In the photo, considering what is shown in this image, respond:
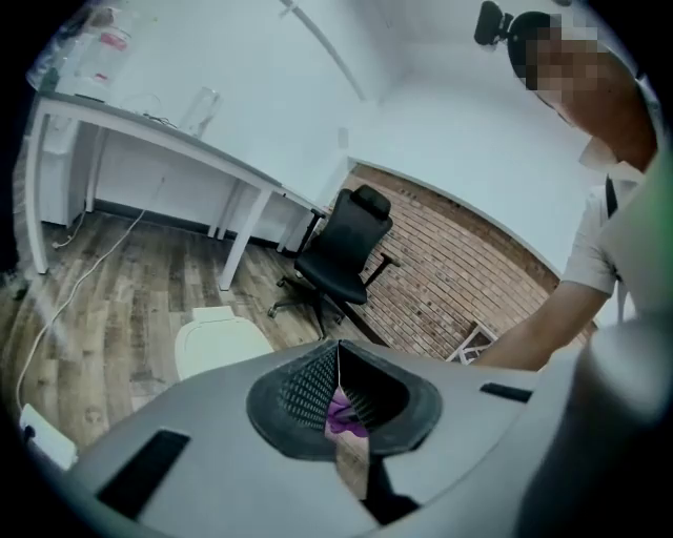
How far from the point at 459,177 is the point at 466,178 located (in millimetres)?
59

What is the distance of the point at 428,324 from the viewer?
1126 mm

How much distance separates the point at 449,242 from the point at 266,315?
1462 mm

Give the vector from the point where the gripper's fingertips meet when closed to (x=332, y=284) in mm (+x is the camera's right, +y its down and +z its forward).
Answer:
(-26, 65, 754)

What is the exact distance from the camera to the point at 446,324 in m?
1.05

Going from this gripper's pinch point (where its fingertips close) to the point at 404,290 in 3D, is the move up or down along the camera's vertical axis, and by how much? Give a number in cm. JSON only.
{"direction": "down", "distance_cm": 18.3}

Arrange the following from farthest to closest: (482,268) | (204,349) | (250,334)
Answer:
1. (482,268)
2. (250,334)
3. (204,349)

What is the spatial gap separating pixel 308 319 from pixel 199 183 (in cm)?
139.1

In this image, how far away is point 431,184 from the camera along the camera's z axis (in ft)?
3.65

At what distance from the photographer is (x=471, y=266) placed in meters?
1.00

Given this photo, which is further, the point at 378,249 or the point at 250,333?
the point at 378,249

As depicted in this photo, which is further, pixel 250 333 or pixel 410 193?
pixel 410 193

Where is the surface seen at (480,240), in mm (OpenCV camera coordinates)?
(1115, -175, 983)

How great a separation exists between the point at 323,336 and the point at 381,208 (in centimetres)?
106.0

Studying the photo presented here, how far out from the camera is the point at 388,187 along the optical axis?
145.9 cm

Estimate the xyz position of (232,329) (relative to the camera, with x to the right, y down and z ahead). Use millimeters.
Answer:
(-246, 160, 325)

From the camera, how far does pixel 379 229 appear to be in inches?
49.55

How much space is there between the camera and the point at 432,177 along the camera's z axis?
3.640 feet

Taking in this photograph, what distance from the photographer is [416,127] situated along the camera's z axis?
1.19 m

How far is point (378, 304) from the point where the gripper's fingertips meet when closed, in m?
1.37

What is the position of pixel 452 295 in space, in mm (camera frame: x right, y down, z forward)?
(899, 257, 1058)

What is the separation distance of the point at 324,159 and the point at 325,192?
372 millimetres

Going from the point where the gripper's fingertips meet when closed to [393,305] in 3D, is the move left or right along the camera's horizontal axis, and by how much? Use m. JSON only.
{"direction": "right", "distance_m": 0.490}

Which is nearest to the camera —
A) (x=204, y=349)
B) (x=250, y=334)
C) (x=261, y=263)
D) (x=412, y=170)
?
(x=204, y=349)

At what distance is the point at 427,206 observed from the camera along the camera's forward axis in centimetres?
124.1

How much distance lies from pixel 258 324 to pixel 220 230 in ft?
3.23

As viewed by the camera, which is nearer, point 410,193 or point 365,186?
point 365,186
